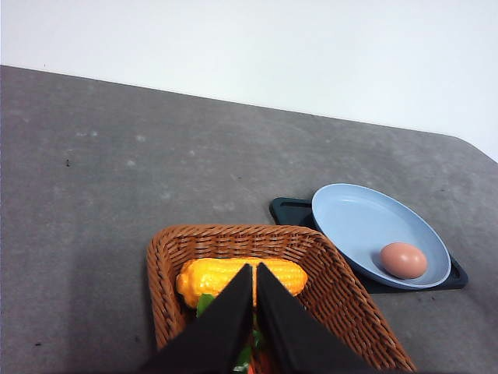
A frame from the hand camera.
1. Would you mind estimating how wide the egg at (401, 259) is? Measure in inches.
2.1 inches
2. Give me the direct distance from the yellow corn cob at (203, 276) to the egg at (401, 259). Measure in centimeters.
26.4 centimeters
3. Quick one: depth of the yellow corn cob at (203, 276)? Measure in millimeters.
303 millimeters
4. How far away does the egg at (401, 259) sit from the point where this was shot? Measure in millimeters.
441 millimeters
